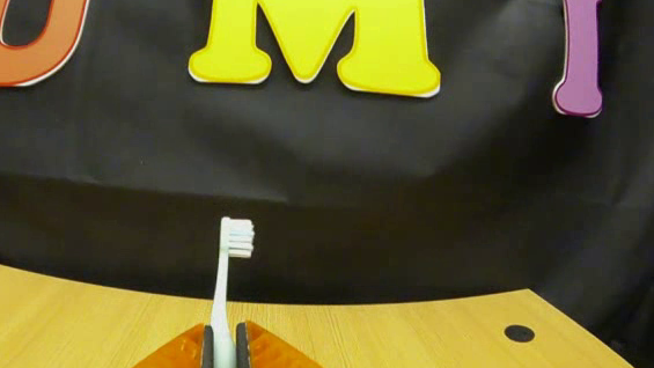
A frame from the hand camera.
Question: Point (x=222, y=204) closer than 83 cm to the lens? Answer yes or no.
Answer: Yes.

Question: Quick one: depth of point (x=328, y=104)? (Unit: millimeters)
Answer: Approximately 460 mm.

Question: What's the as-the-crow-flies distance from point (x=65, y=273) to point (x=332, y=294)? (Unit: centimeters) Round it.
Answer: Approximately 40 cm.

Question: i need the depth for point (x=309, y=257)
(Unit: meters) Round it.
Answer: Approximately 0.50 m.

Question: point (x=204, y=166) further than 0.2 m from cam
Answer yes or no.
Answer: Yes.

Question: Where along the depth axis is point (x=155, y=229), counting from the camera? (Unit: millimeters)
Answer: Approximately 444 mm.

